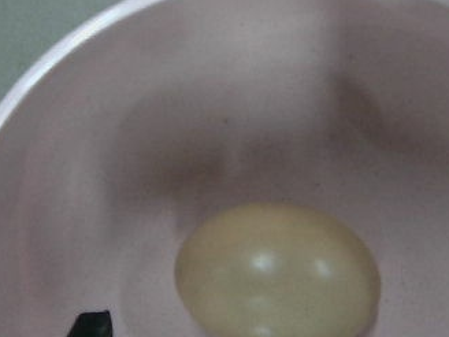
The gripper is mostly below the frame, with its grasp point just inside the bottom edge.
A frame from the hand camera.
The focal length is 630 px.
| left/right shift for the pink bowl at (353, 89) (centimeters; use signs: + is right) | 1.7 |
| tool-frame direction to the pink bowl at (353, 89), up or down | up |
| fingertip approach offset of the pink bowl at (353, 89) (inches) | 1.2 |
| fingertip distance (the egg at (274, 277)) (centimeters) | 1.4 |
